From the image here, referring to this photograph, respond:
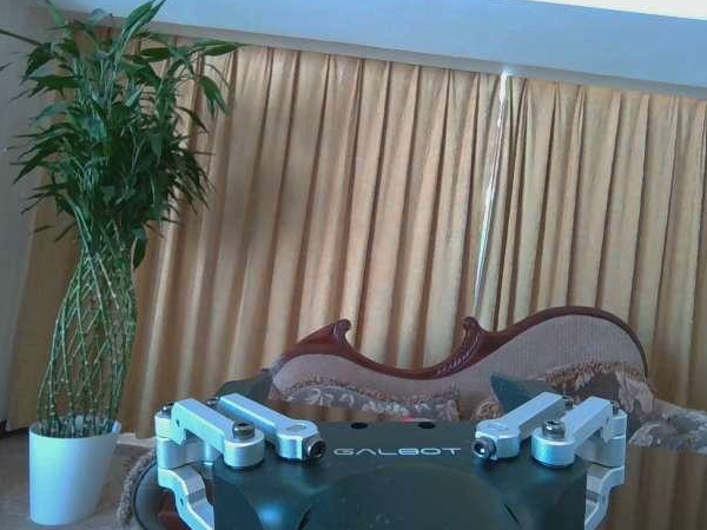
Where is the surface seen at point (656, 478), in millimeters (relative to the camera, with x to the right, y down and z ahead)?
(450, 317, 670)

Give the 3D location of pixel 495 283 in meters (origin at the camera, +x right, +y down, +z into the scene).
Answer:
(0.787, 0.101, 2.562)

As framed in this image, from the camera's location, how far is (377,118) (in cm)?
261.3

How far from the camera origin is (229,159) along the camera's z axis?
260.8 centimetres

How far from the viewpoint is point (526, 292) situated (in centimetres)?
259.5

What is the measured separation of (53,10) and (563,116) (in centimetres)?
253.7

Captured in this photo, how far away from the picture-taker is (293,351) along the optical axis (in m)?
2.009

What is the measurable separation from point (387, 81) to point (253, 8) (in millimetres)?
814

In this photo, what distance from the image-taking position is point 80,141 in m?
1.800

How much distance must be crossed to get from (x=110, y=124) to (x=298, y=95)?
111.3 cm

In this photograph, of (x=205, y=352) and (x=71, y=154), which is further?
(x=205, y=352)

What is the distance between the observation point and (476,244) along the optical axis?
2.569 m

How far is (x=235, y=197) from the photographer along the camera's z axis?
2.598 m

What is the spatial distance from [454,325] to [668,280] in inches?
50.14

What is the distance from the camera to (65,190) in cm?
183.9

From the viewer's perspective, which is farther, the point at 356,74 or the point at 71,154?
the point at 356,74

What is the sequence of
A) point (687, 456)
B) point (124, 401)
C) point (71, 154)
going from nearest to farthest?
point (687, 456) < point (71, 154) < point (124, 401)

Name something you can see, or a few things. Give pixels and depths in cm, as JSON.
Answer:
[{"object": "white pot", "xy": [70, 469], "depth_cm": 175.8}]
